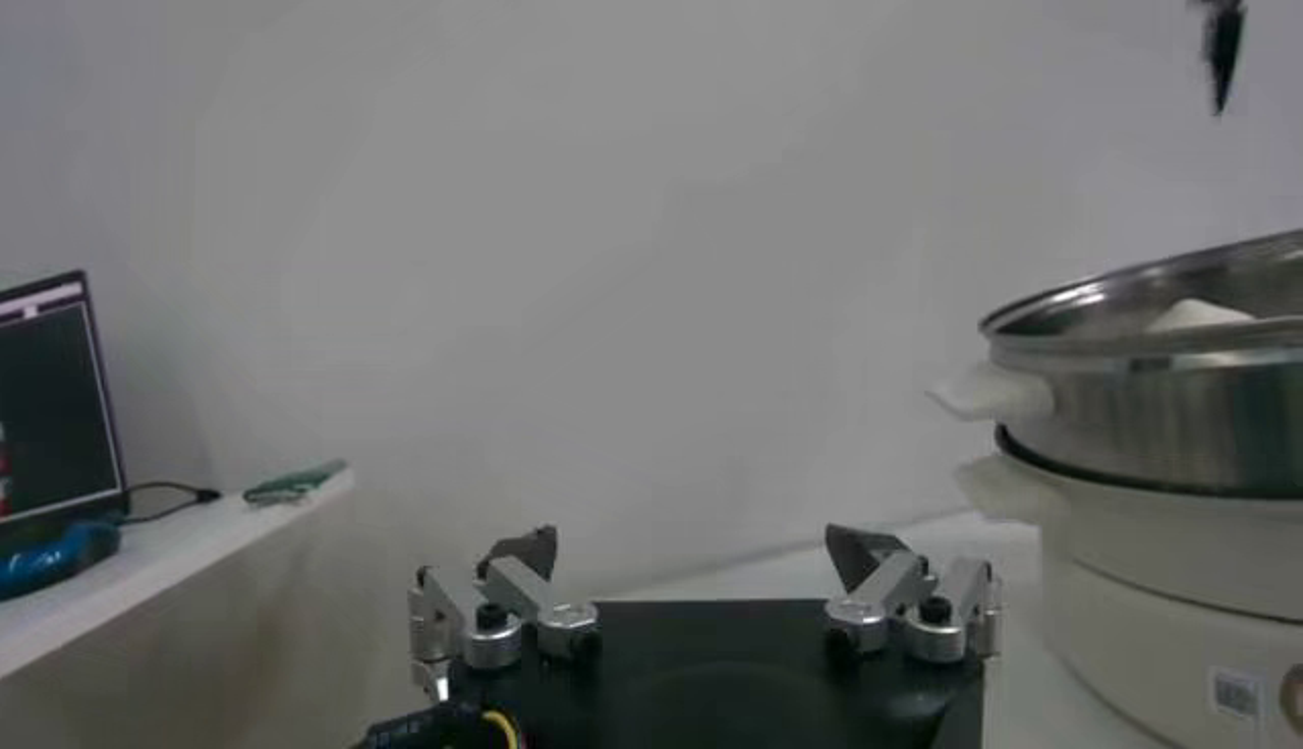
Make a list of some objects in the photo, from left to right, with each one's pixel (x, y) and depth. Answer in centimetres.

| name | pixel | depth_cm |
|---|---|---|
| black computer monitor | [60, 456] | 65.0 |
| blue object | [82, 546] | 43.7 |
| white electric cooker | [1181, 613] | 30.8 |
| metal steamer pot | [1183, 373] | 27.4 |

